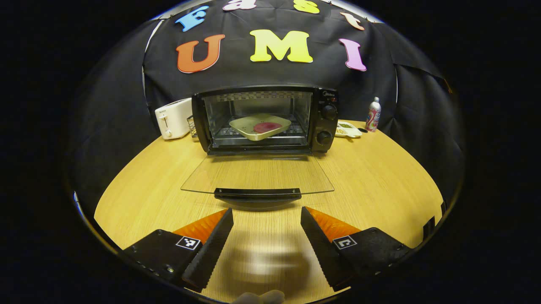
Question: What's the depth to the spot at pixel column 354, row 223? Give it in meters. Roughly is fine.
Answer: About 0.15m.

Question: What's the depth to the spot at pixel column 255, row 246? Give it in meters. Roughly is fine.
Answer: About 0.14m.

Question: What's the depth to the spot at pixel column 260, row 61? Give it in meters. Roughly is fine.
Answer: About 0.51m.

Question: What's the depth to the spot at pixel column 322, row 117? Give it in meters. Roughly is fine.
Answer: About 0.26m.

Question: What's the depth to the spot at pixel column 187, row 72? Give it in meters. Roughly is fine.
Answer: About 0.49m.

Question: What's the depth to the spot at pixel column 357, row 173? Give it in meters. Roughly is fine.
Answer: About 0.25m.

